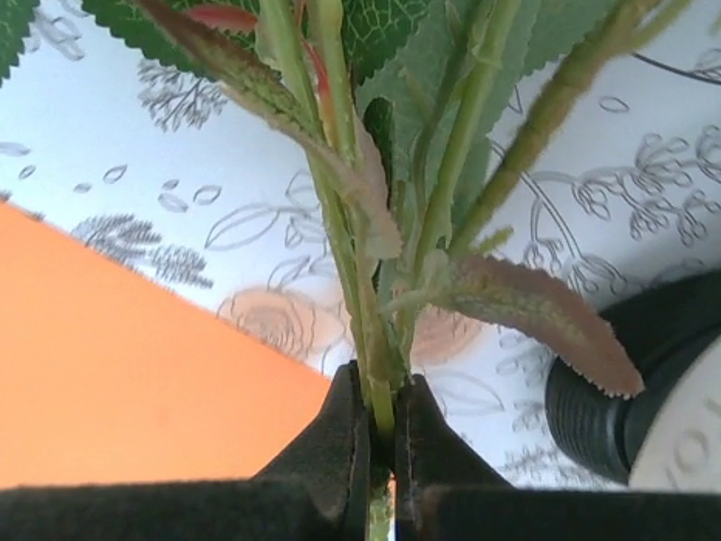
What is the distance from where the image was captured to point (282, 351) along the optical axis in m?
0.170

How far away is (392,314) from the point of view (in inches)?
4.64

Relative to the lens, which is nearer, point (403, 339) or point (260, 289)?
point (403, 339)

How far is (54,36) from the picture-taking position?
0.440ft

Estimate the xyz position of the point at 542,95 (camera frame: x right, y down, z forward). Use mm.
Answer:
(40, -38, 133)

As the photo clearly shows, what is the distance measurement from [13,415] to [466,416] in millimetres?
134

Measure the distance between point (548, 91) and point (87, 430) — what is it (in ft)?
0.520

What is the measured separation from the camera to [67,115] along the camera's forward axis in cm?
14.2

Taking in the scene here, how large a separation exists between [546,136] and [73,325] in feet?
0.428

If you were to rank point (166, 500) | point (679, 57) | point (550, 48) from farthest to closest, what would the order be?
point (679, 57) > point (550, 48) > point (166, 500)

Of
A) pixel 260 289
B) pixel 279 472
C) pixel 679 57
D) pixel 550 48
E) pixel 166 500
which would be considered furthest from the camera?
pixel 260 289

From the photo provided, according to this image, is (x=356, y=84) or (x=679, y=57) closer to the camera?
(x=356, y=84)

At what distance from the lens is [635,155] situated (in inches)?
5.63

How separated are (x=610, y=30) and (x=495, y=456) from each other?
0.126 metres

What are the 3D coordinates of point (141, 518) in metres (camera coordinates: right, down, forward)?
(-0.012, 0.014, 0.033)

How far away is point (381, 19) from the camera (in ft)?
0.315

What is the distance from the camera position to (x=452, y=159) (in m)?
0.108

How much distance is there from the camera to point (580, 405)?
0.494 ft

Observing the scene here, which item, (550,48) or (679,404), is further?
(679,404)

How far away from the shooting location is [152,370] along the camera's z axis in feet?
0.568

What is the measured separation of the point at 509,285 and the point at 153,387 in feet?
0.368

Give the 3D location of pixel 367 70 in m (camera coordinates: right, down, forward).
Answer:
(0.001, -0.032, 0.099)

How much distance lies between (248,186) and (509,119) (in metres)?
0.063
